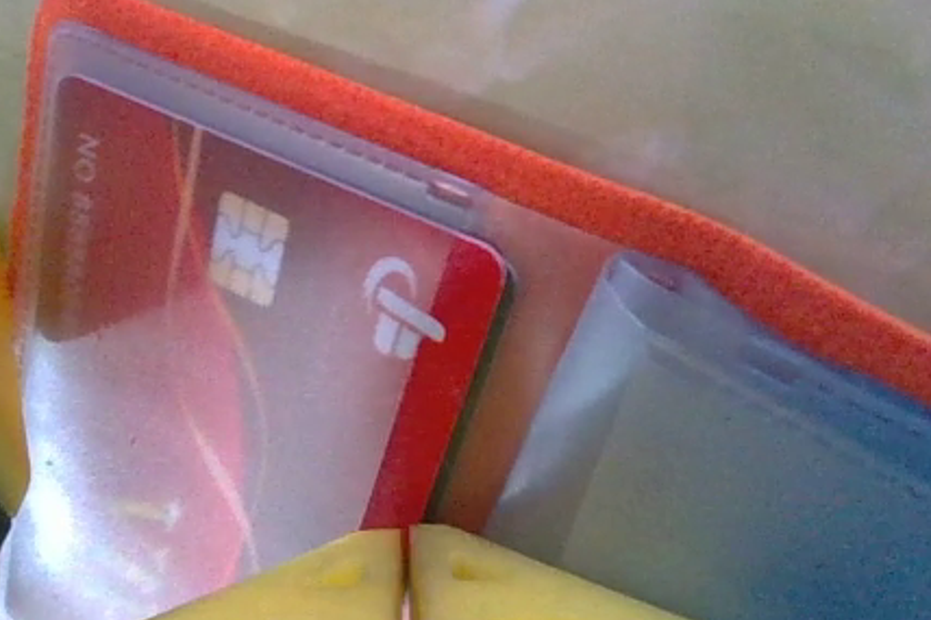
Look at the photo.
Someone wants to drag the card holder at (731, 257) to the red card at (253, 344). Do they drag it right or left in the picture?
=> Left
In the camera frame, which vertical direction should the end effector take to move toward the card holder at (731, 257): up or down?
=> Up
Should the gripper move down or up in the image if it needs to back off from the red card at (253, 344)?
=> Down
